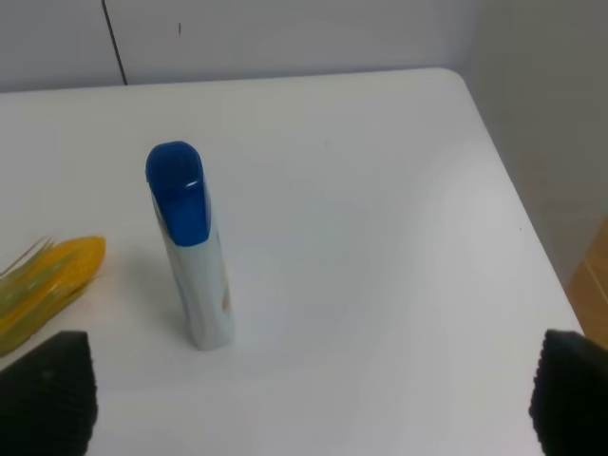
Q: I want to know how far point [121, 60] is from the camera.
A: Approximately 65.3 cm
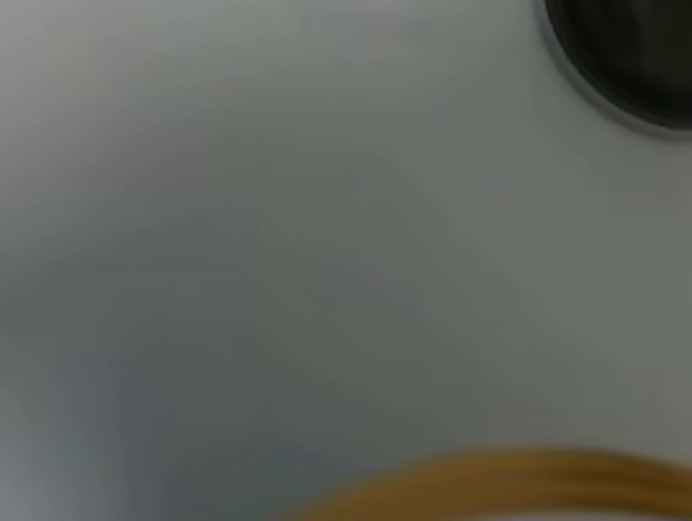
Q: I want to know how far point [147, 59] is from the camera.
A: Approximately 17.4 cm
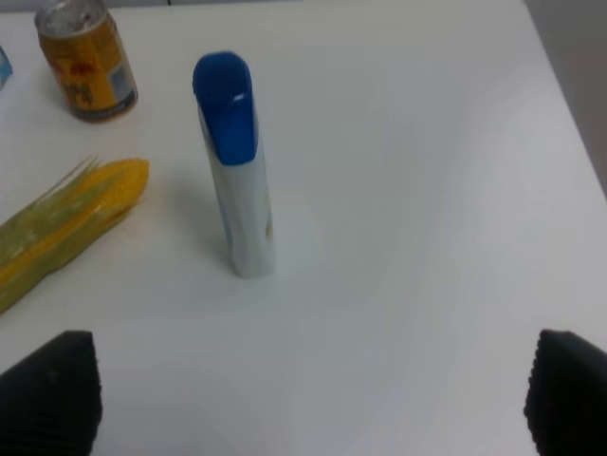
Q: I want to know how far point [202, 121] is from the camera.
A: Approximately 32.0 cm
